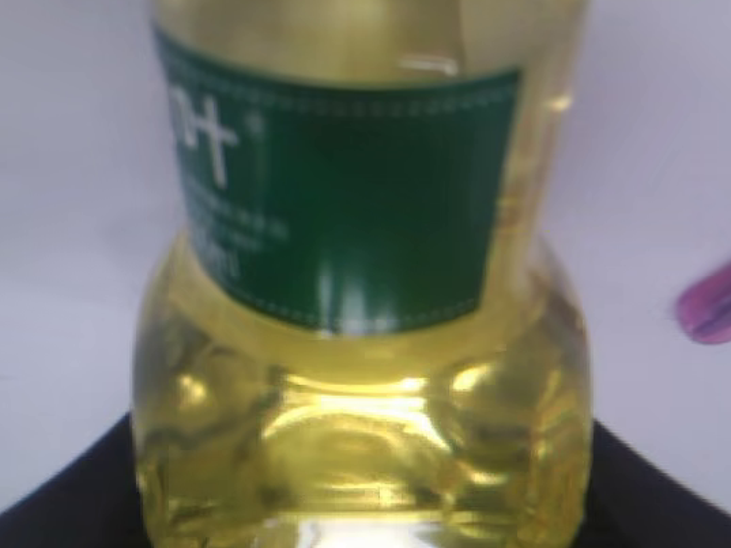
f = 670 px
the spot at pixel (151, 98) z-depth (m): 0.11
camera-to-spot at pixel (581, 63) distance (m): 0.10
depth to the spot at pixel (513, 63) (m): 0.10
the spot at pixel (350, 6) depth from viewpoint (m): 0.10
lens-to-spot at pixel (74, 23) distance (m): 0.10
